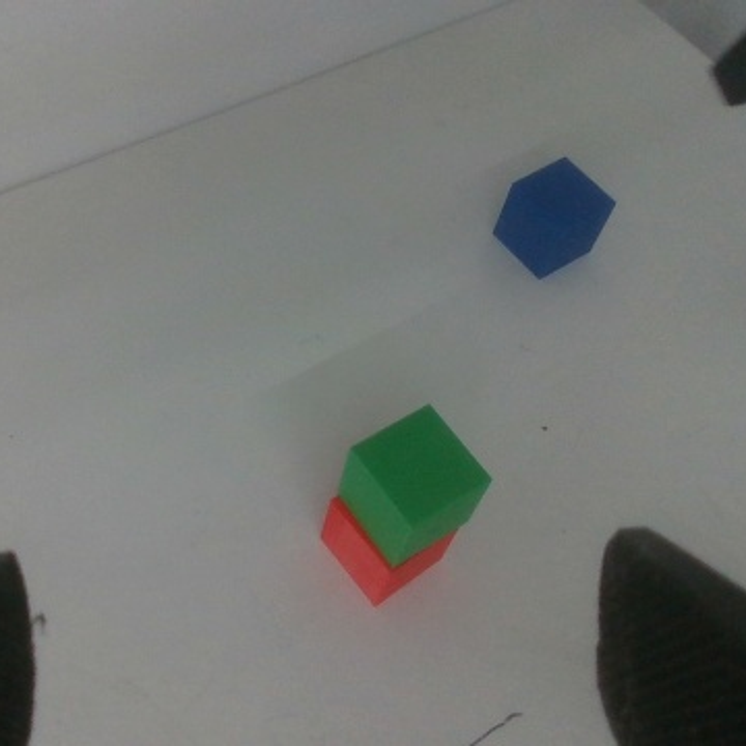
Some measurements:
does the tool need to go right to center on the green cube
Yes

Range to the green cube?
42.9 centimetres

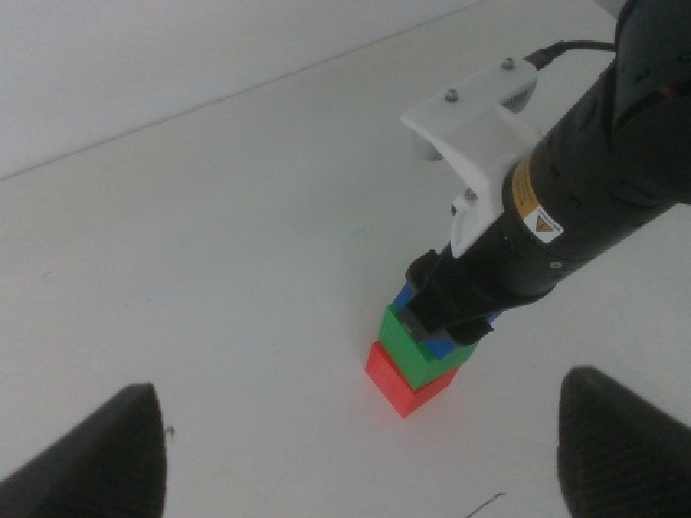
does the tool need to go right to center on the green cube
Yes

Range to the green cube?
43.4 centimetres

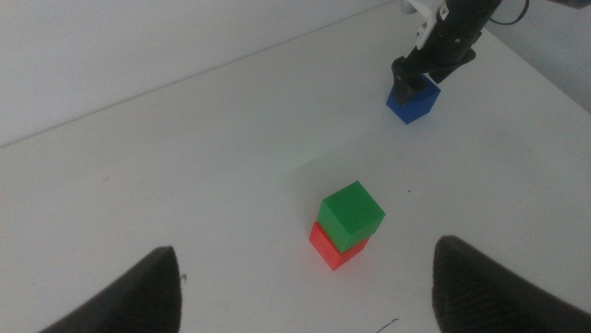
does the tool need to go right to center on the green cube
Yes

Range to the green cube?
42.9 centimetres

